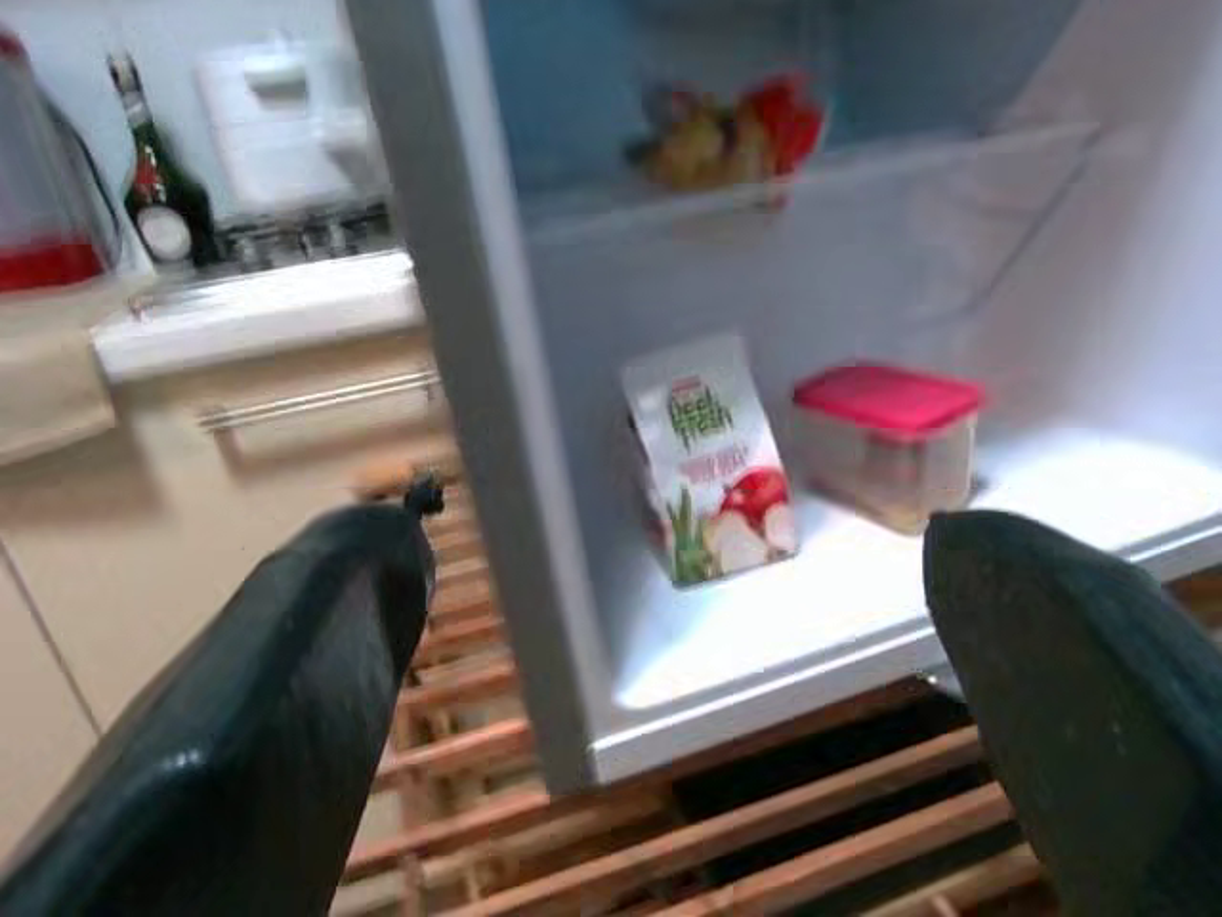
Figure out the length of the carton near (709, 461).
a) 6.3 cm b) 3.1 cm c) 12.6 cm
c
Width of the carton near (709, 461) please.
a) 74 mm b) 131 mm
a
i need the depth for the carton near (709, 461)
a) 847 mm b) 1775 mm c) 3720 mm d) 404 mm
d
